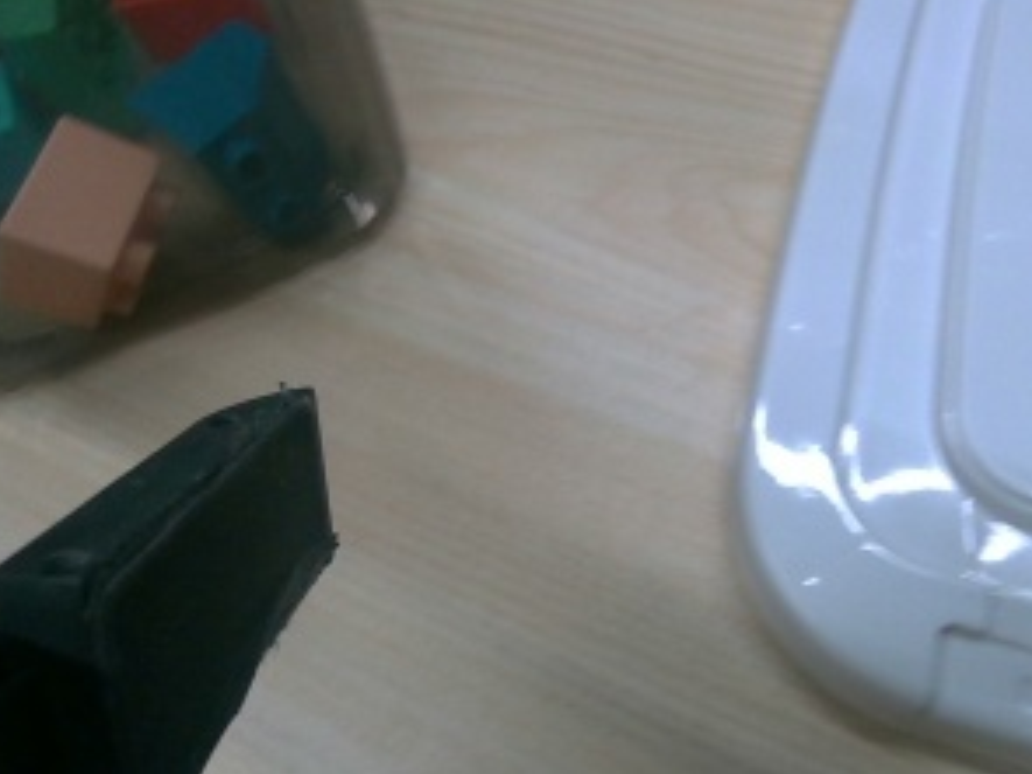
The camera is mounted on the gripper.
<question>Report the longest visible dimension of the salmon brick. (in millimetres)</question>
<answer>48 mm</answer>
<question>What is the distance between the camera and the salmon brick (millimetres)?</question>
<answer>163 mm</answer>
